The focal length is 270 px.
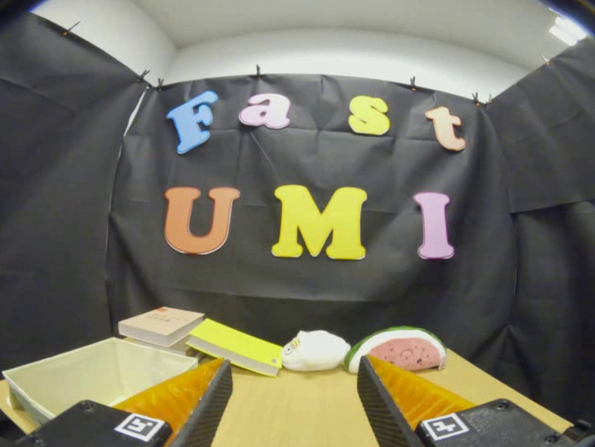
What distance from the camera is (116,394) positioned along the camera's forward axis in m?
0.307

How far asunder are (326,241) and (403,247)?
1.015ft

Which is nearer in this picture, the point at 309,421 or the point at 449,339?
the point at 309,421

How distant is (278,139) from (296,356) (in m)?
0.943

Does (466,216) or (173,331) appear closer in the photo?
(173,331)

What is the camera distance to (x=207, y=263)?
3.241 feet

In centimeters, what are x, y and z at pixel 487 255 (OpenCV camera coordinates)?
(83.0, 13.4, 94.2)

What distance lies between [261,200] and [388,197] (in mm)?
510

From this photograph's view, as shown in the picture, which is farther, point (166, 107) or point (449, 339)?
point (166, 107)

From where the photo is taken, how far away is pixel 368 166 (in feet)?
3.507

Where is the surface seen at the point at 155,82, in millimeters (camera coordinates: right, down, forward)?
(-819, -980, 1186)

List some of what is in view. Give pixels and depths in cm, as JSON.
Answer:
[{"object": "yellow-green booklet", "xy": [237, 346], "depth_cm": 61.3}, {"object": "white plush toy", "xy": [315, 350], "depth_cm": 62.6}, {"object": "watermelon-slice plush", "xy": [399, 350], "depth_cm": 59.8}, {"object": "pale open-topped storage box", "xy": [95, 373], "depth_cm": 28.4}, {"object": "closed book", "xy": [163, 326], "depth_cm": 58.8}]

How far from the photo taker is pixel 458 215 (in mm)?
1004

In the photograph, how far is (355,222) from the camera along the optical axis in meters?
1.020

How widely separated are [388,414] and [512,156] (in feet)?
4.455

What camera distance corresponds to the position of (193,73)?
4.083ft

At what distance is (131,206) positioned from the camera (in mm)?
1011

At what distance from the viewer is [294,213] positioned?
40.61 inches
